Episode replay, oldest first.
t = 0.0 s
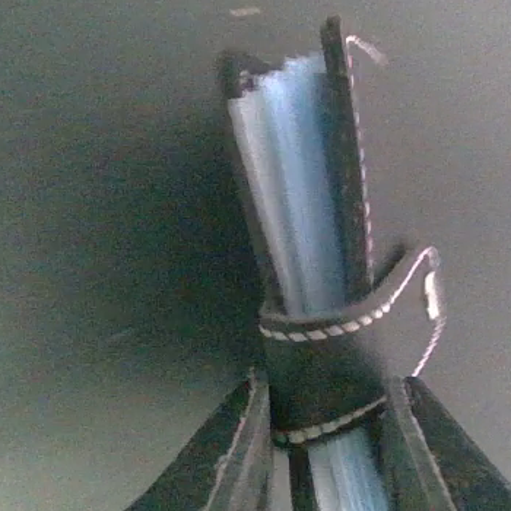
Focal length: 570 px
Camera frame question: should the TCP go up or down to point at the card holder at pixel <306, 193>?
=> up
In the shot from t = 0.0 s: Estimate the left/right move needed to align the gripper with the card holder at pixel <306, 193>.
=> 0.4 cm to the left
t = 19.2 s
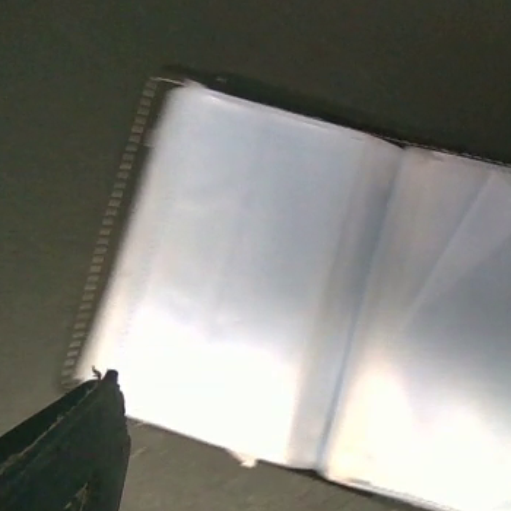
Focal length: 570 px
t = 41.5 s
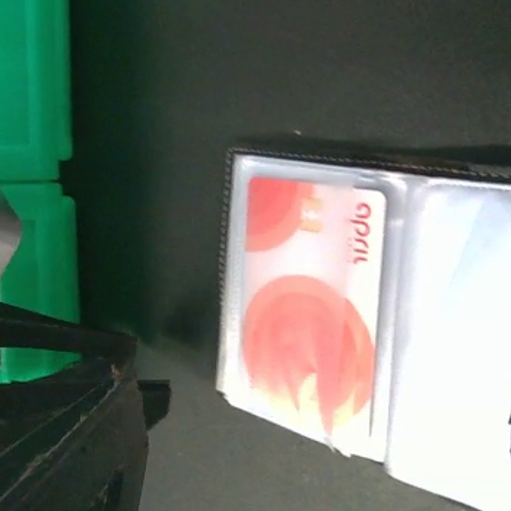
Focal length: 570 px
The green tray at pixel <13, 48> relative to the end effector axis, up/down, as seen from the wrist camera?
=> 2.7 cm up
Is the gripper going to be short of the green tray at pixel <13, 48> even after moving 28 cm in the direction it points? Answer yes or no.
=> no
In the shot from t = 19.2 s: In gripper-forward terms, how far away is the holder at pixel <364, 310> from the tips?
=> around 6.6 cm
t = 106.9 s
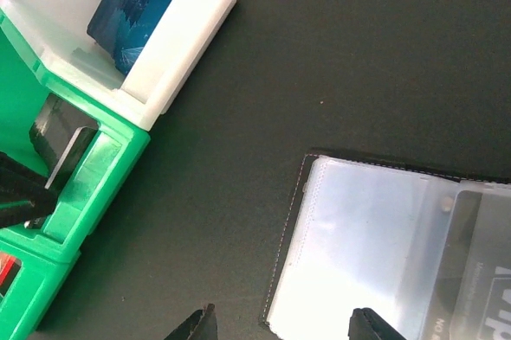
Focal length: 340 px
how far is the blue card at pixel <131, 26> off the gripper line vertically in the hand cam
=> 8.6 cm up
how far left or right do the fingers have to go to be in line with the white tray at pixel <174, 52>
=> 7.0 cm to the left
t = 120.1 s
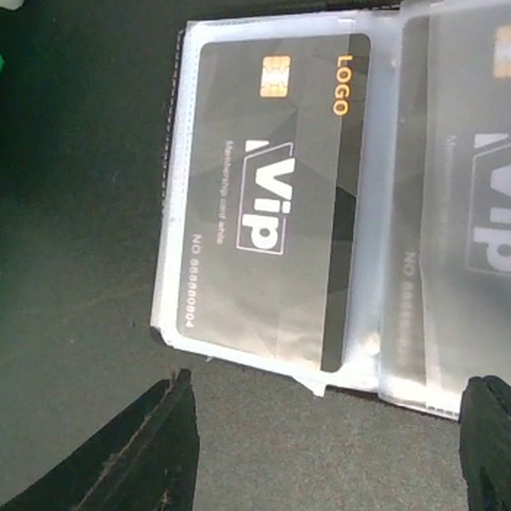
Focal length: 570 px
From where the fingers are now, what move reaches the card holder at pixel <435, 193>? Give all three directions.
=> 2.4 cm to the right, then 1.9 cm up, then 4.6 cm forward
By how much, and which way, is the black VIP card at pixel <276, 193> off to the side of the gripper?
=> 1.3 cm to the left
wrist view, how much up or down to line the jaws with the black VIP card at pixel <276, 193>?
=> 0.9 cm up
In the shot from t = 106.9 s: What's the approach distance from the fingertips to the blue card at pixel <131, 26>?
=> around 22.8 cm
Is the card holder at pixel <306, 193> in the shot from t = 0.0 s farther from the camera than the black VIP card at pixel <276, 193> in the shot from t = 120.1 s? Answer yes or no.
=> no
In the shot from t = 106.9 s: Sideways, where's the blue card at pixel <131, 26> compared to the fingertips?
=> 11.9 cm to the left
